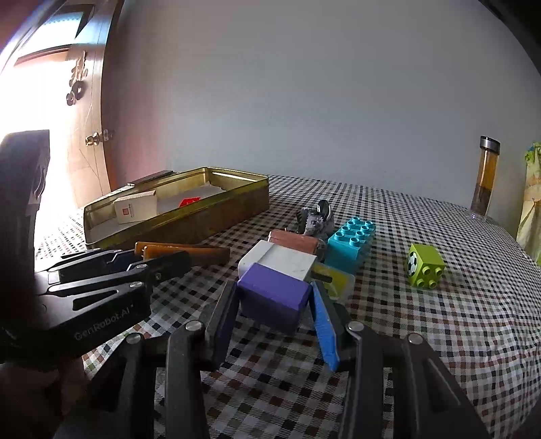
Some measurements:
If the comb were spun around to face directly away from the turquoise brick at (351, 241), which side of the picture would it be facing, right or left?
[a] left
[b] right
a
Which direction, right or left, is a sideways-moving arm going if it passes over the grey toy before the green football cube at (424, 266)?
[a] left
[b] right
b
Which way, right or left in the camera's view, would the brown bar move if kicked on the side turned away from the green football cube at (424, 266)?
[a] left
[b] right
b
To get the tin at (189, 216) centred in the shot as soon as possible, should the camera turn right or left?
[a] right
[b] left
b
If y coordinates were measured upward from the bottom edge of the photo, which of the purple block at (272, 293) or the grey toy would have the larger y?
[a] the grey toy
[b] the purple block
a
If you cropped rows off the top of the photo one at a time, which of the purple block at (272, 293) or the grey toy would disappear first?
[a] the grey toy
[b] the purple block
a
